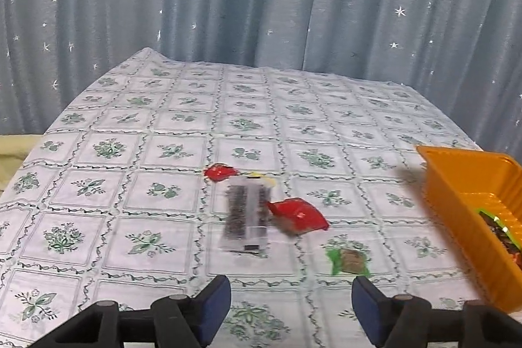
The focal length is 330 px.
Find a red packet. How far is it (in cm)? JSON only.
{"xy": [299, 214], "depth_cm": 32.3}
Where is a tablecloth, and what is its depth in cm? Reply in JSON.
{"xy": [79, 231], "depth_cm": 29.5}
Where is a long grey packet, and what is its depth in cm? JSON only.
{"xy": [246, 217], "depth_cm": 32.3}
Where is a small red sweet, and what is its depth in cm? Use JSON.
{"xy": [220, 172], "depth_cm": 40.0}
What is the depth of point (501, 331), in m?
0.07
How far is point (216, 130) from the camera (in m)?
0.49
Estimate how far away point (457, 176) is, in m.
0.45
